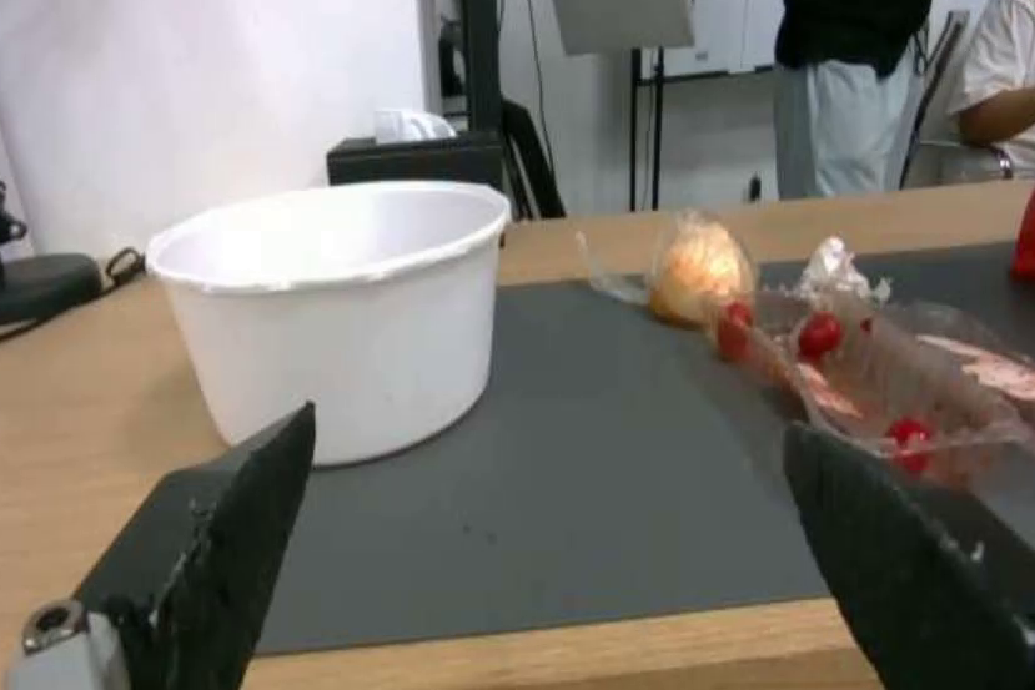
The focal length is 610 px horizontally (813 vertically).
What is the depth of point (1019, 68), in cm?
169.1
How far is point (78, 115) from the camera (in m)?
0.767
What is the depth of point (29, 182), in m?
0.789
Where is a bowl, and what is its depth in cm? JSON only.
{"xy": [332, 310], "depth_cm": 31.1}
